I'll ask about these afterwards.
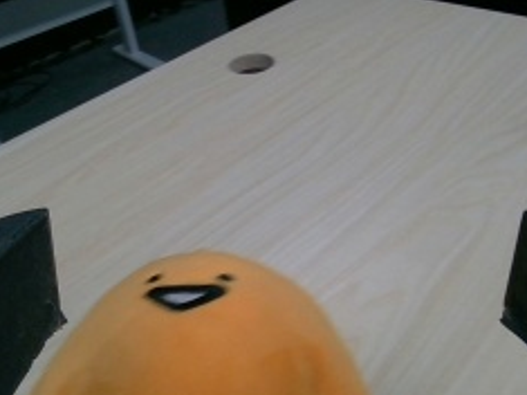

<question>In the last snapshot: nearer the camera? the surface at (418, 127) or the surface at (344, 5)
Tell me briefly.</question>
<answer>The surface at (418, 127).</answer>
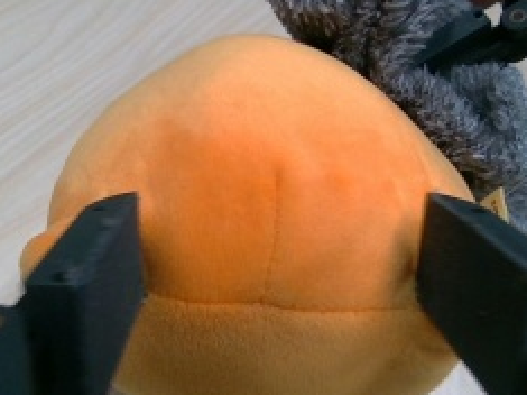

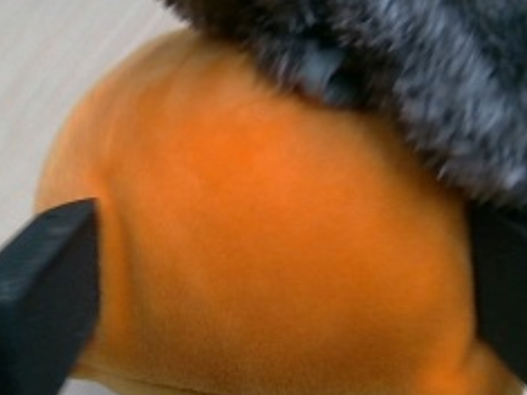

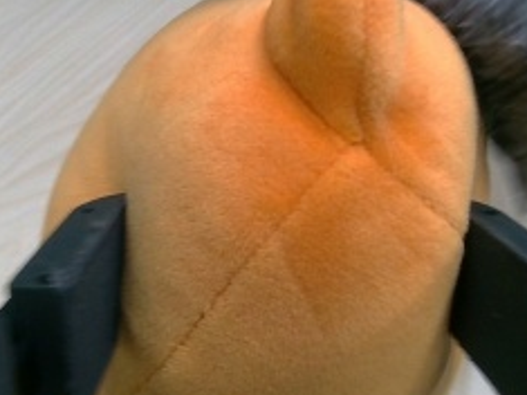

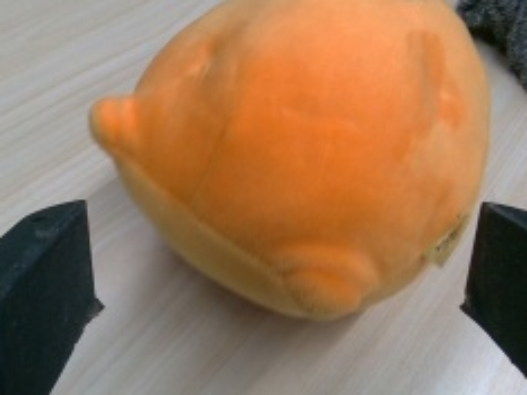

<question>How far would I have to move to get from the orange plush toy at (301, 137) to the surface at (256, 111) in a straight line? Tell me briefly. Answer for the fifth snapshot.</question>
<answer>approx 1.5 centimeters</answer>
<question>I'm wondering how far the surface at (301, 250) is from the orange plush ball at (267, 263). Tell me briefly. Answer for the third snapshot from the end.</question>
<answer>Best guess: 0.6 centimeters.</answer>
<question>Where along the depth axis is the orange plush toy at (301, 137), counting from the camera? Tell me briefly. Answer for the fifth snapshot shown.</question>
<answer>Around 13.4 centimeters.</answer>
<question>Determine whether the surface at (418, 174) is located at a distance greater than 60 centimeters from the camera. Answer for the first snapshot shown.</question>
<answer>no</answer>
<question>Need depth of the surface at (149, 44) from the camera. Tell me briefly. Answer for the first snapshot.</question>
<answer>It's about 234.9 centimeters away.</answer>
